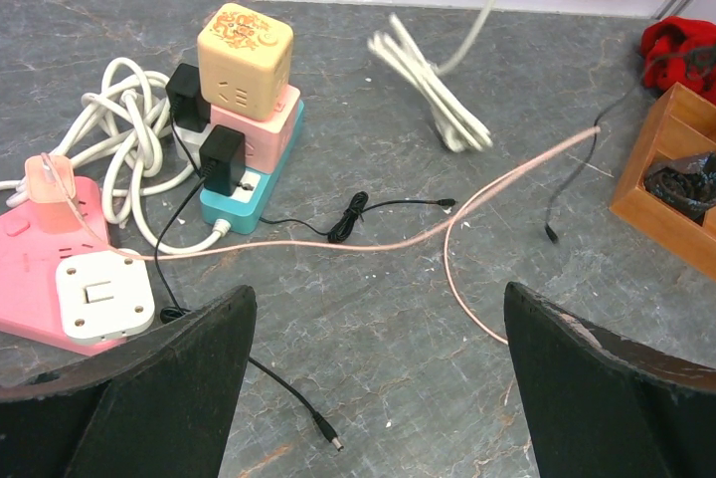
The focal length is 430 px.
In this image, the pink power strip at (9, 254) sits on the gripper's left.
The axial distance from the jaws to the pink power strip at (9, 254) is 4 in.
